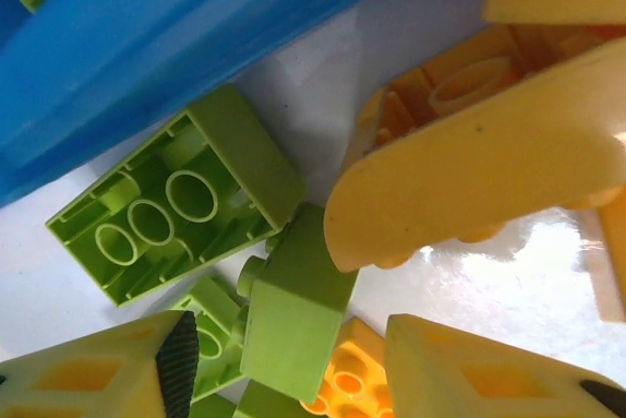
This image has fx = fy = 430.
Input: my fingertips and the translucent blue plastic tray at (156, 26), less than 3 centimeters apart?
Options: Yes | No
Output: No
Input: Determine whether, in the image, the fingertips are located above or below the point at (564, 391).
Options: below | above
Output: above
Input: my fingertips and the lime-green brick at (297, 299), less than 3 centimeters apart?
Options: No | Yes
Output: Yes
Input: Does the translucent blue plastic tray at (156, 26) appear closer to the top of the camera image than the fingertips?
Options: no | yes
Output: yes
